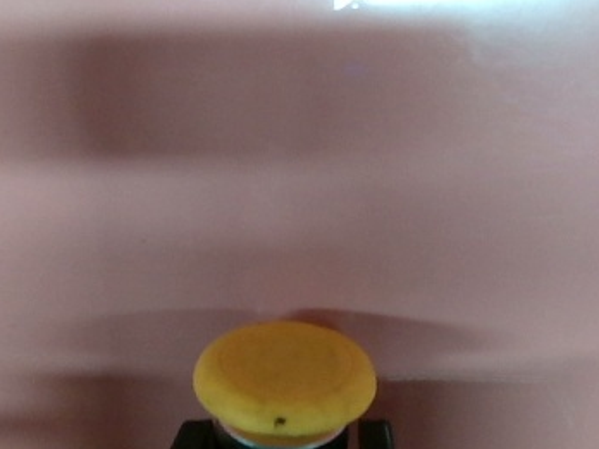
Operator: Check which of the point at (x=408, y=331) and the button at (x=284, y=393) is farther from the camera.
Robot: The point at (x=408, y=331).
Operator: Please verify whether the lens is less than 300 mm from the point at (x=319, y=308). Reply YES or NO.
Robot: YES.
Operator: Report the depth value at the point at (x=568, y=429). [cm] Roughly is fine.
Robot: 17 cm.
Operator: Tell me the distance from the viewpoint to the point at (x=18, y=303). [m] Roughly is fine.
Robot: 0.18 m.
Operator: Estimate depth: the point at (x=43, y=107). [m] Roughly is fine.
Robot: 0.16 m.
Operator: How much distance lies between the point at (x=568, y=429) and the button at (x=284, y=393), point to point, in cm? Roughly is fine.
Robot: 8 cm.
